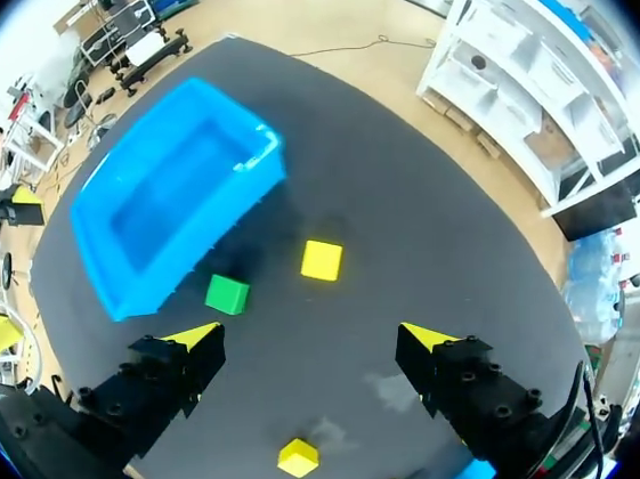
How wide is the yellow cube @ 321,260, for grasping purposes? Give it in m. -> 0.034
What's the length of the vector from the yellow cube @ 321,260 to the green cube @ 228,295? Give it in m. -> 0.089
